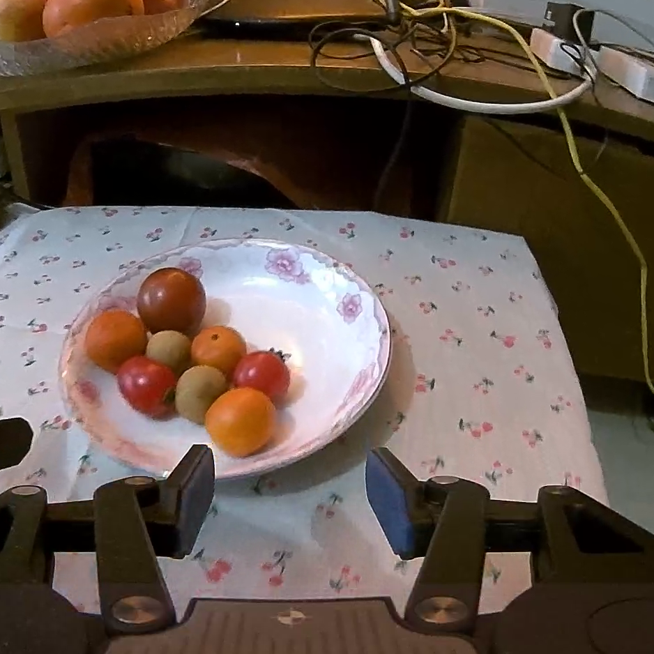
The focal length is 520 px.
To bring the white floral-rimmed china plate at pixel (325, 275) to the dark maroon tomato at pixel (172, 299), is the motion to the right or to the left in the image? left
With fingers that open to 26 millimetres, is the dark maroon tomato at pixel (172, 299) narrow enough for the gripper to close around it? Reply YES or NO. NO
